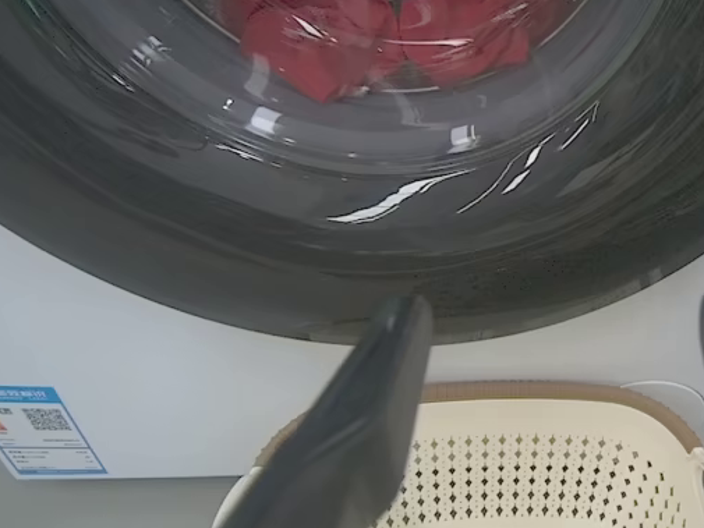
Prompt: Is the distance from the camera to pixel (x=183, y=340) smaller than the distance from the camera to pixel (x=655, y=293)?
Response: no

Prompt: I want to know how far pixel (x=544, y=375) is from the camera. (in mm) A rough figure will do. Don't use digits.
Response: four hundred seventy-six millimetres

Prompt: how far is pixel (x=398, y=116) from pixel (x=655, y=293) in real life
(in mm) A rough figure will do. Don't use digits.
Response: one hundred ninety-three millimetres

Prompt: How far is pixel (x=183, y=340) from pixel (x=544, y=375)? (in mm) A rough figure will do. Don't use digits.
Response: two hundred forty-three millimetres

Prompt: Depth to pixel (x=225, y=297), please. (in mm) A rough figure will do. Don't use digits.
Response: four hundred twenty-one millimetres

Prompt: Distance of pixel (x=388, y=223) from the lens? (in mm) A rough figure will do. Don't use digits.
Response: three hundred ninety-five millimetres

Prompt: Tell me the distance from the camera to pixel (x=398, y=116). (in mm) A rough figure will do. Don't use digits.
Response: three hundred ninety-eight millimetres

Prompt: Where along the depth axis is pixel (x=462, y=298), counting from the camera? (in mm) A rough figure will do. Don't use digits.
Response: three hundred ninety-two millimetres

